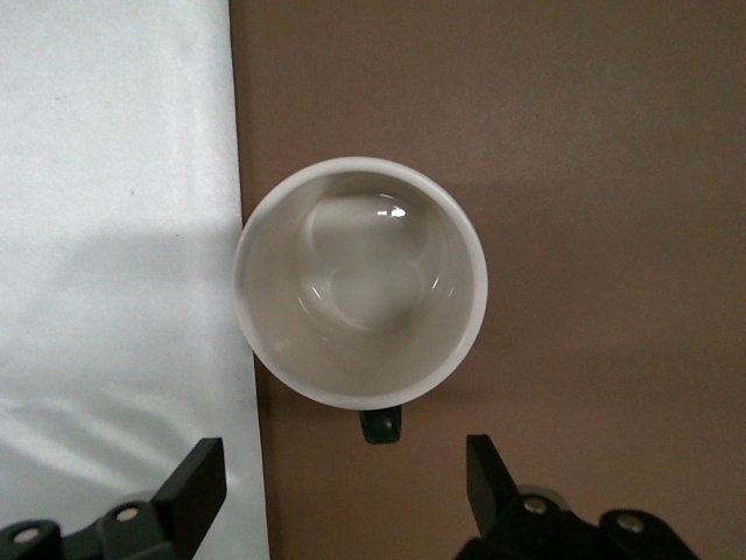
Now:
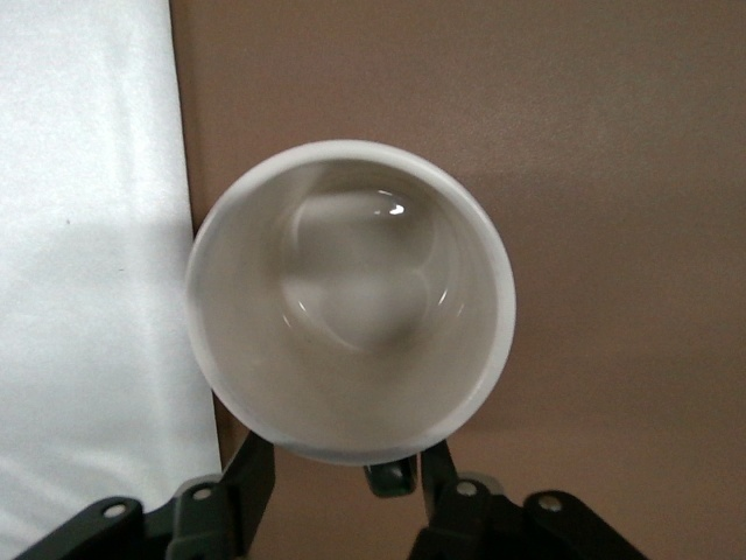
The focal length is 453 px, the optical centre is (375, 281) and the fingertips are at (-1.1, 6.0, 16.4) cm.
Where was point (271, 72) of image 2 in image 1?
[312, 68]
